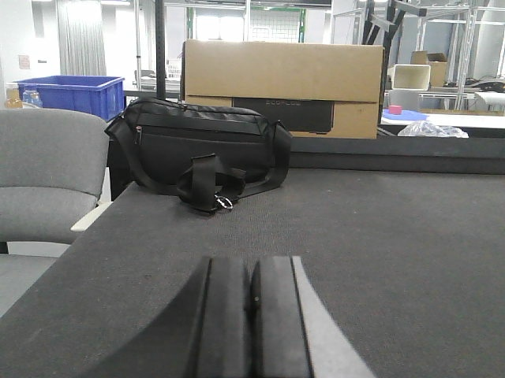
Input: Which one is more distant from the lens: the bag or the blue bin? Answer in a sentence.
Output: Between the bag and the blue bin, the greater distance from the camera belongs to the blue bin.
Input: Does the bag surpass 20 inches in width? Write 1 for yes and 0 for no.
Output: 0
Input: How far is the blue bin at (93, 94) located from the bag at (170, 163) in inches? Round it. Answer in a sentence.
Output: Measured point to point, the blue bin at (93, 94) and the bag at (170, 163) are 31 inches apart.
